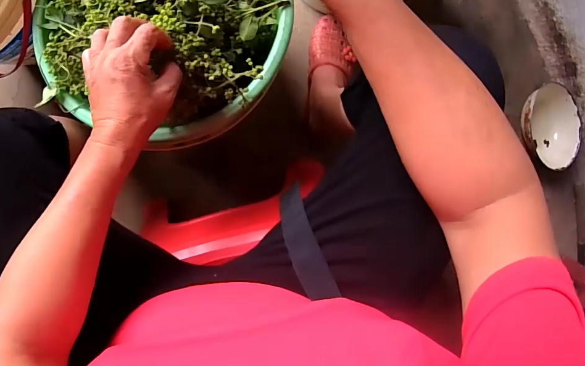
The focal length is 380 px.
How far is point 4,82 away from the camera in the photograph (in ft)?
2.21

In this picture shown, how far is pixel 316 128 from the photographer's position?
2.279 feet

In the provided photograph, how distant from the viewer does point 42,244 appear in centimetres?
25.3

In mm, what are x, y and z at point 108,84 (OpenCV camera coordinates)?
(-159, -94, 305)

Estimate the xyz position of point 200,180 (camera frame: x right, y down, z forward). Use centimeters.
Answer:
(-19.8, -0.6, 80.2)

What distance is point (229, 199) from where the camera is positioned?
2.675 feet

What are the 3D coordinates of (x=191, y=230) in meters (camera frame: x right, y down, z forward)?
(-0.152, 0.072, 0.552)

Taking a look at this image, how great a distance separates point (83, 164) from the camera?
0.30m

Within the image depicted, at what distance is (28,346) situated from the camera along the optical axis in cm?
21.9

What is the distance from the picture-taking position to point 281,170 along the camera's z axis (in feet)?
2.66

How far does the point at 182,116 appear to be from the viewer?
423mm

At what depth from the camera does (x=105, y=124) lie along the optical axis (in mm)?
307
